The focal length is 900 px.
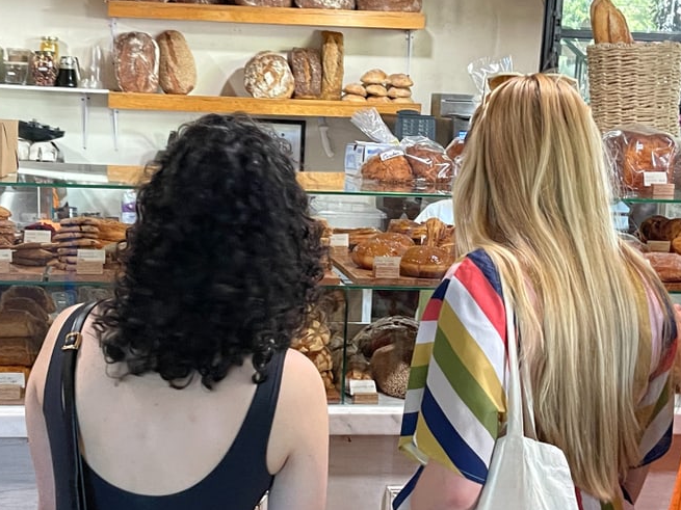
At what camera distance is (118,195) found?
2.08 meters

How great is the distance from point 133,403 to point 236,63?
361cm

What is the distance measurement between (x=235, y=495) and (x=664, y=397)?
63 cm

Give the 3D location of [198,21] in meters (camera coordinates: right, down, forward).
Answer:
(-0.69, -1.13, 4.34)

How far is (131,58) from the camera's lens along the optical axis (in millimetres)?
4159

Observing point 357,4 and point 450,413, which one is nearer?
point 450,413

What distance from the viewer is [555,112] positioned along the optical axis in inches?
46.5

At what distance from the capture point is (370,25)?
13.9ft

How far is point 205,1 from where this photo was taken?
4.18m

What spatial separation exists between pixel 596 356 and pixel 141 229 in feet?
1.95

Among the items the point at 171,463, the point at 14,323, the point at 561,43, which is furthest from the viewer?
the point at 561,43

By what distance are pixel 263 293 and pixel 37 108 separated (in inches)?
143

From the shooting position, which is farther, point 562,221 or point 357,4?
point 357,4

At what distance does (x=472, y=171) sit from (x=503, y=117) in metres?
0.08

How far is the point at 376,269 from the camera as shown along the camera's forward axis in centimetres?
193

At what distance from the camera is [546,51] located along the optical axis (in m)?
4.14

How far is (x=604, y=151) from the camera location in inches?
49.2

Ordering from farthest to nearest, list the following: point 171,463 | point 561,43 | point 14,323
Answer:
point 561,43, point 14,323, point 171,463

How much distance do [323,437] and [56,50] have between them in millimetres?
3592

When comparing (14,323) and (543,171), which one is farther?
(14,323)

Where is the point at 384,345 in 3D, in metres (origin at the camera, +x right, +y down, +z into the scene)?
(0.10, 0.20, 2.04)

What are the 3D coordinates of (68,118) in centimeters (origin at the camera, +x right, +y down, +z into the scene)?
(-134, -67, 438)

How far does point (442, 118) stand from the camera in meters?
4.27
